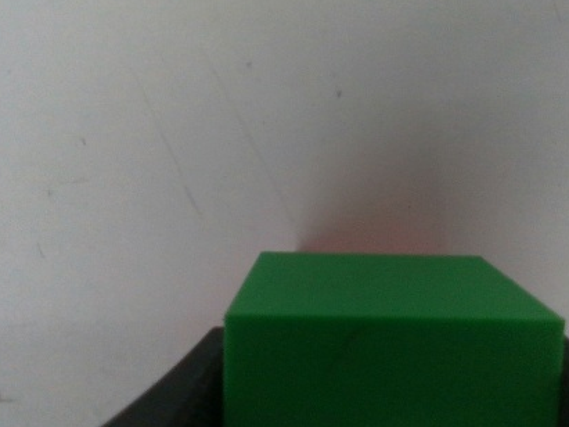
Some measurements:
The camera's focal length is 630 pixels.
Query: So how far away from us is the spot at pixel x=324, y=379 in this picture?
Result: 9.5 centimetres
Query: Tell me the distance between the camera and the spot at pixel x=71, y=282.
Result: 20.5 centimetres
Query: How far is the spot at pixel x=457, y=167 from where the picture was taken?
Result: 19.3 centimetres
Query: Let me know the depth of the spot at pixel x=539, y=29.
Result: 18.9 centimetres
Query: distance from camera to the spot at pixel x=89, y=240?
Result: 20.3 centimetres
Query: Of the spot at pixel x=517, y=228 and the spot at pixel x=511, y=323, which is a longer way from the camera?
Result: The spot at pixel x=517, y=228
Query: What distance is there between the spot at pixel x=539, y=29 and the spot at pixel x=324, y=379?
Result: 14.4 centimetres
